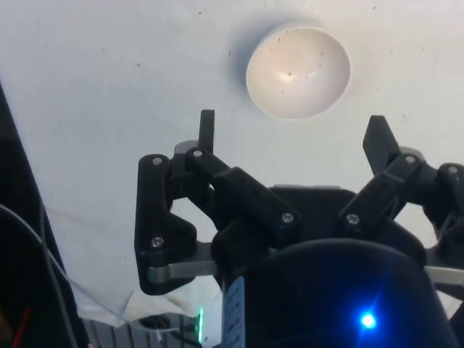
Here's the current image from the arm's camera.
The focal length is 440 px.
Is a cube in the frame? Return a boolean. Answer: False
Where in the image can you see a bowl? Answer: column 297, row 70
